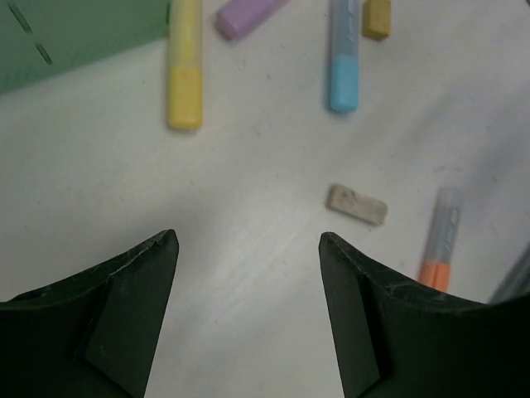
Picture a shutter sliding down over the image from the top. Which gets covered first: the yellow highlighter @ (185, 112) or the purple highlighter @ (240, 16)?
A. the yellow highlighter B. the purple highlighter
B
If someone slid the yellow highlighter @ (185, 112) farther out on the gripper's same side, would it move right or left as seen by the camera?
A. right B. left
B
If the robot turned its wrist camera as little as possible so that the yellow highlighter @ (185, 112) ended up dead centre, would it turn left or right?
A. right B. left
B
